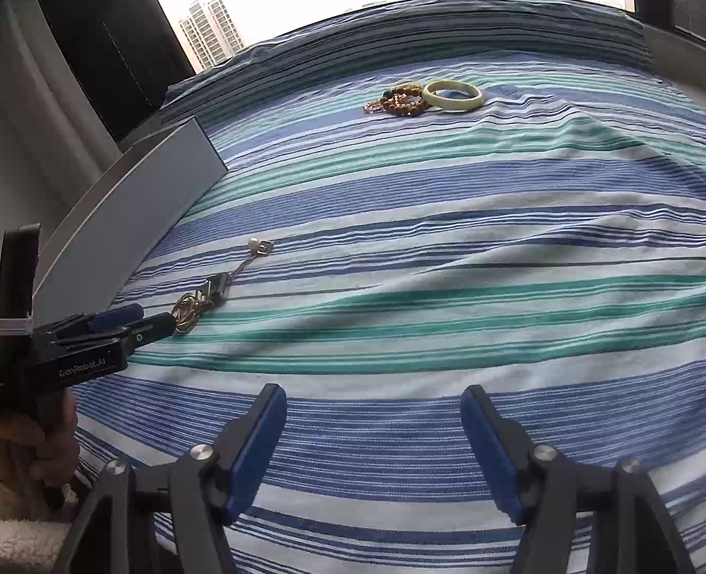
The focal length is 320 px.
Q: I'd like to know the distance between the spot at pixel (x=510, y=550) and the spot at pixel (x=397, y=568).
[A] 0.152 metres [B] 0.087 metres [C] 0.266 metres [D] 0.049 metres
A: D
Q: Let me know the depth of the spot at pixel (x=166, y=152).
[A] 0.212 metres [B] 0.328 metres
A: B
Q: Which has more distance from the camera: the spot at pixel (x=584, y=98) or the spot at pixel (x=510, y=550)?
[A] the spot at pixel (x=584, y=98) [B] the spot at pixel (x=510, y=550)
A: A
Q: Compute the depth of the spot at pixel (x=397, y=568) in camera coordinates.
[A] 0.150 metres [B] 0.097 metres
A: B
